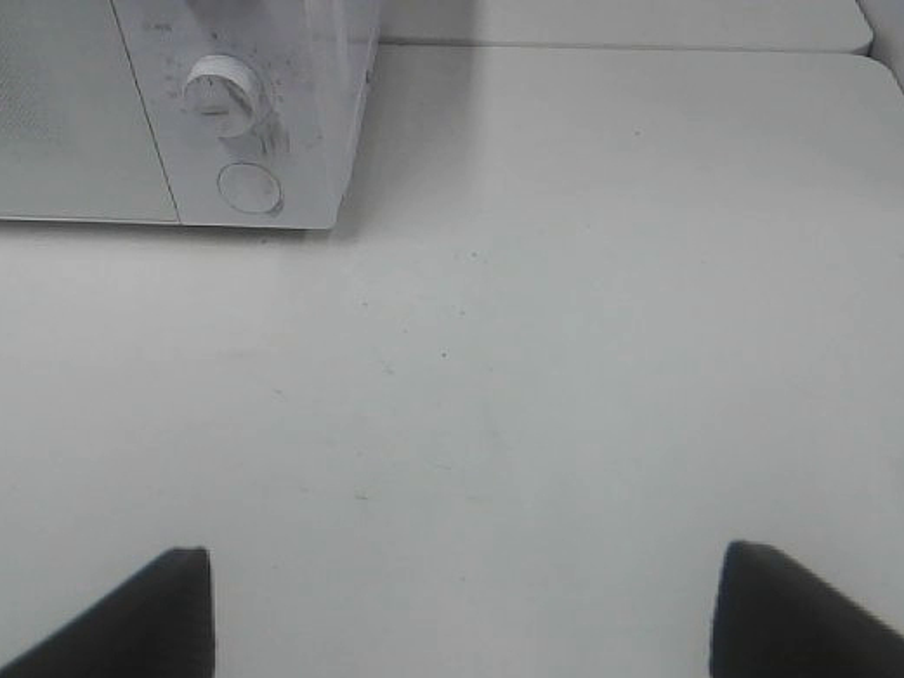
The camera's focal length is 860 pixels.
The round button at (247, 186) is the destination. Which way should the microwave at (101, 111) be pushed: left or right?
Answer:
right
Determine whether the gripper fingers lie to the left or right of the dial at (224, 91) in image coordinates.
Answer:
right
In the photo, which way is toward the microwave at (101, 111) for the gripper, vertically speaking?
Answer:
up
